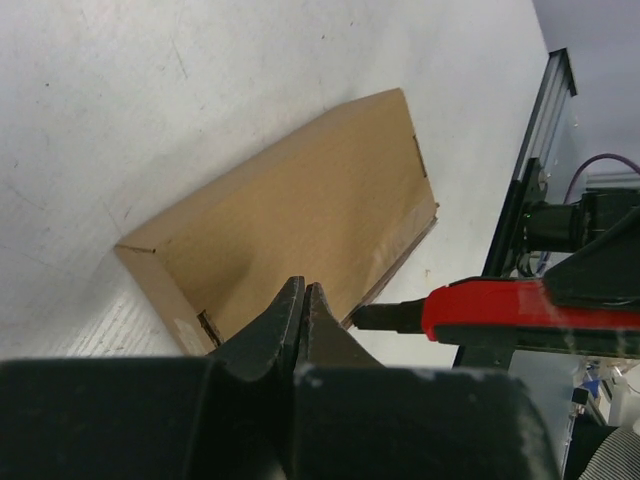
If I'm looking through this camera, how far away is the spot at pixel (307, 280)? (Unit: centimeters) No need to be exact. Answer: 19
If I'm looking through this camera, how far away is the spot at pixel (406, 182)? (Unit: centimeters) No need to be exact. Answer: 25
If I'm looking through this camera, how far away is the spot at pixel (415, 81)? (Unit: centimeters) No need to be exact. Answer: 34
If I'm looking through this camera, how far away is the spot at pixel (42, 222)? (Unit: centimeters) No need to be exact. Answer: 16
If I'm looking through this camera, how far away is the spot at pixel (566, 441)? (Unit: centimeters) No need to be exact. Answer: 77
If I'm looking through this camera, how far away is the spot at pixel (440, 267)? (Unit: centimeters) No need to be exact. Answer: 39
